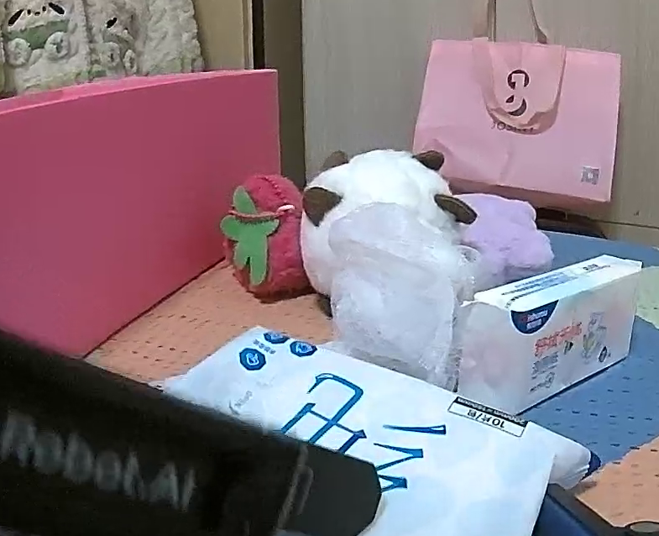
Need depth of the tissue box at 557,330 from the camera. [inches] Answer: 8.0 inches
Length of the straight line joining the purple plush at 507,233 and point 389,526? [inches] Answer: 8.4 inches
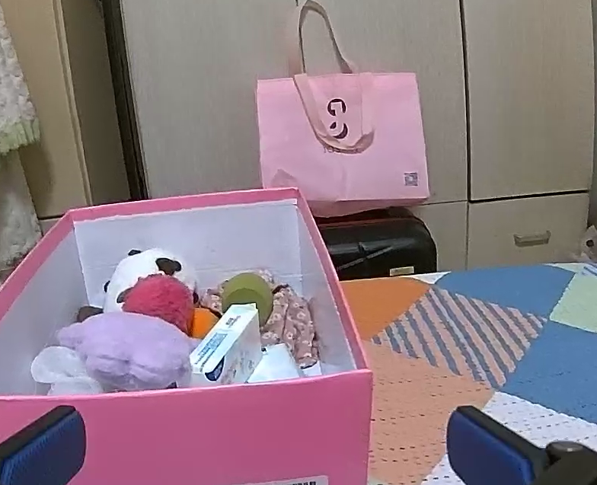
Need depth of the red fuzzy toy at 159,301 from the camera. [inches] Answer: 15.0 inches
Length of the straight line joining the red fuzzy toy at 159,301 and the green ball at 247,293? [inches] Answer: 3.0 inches
